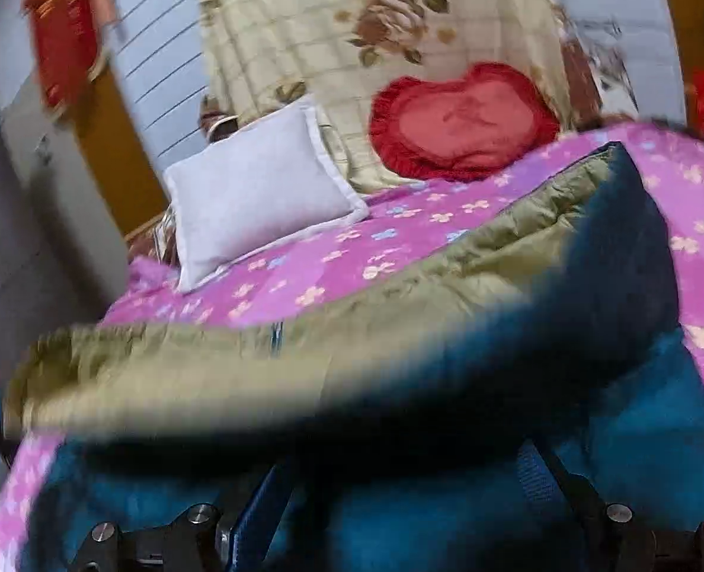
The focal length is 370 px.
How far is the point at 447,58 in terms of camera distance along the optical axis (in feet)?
2.58

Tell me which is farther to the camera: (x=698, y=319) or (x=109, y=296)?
(x=109, y=296)

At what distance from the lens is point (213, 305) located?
1.907 feet

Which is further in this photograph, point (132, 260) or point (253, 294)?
point (132, 260)

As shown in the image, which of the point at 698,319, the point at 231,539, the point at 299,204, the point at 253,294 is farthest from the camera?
the point at 299,204

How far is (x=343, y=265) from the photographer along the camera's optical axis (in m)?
0.51

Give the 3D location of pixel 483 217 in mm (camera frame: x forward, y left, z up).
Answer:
(491, -183, 101)

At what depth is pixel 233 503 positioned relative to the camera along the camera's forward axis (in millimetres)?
74

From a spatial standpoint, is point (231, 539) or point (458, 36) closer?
point (231, 539)

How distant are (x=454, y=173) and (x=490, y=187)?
0.577 feet

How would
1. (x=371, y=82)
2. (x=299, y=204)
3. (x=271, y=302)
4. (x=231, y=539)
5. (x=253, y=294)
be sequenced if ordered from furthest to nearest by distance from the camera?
(x=371, y=82) > (x=299, y=204) > (x=253, y=294) > (x=271, y=302) > (x=231, y=539)

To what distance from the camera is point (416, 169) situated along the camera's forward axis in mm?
826

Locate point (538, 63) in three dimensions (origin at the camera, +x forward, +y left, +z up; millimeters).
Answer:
(668, -406, 552)

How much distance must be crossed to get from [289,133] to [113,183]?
88.5 centimetres

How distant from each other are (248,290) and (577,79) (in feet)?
2.76

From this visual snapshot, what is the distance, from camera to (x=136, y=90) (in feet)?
3.28

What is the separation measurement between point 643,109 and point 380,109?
765 mm

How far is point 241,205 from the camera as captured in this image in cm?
72.2

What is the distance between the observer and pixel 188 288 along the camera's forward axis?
70.1 centimetres

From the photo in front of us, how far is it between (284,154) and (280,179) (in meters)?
0.07

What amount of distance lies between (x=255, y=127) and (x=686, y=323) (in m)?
0.88

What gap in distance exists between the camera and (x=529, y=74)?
0.73 m

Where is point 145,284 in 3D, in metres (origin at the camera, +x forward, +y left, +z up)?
(0.852, 0.543, 0.023)
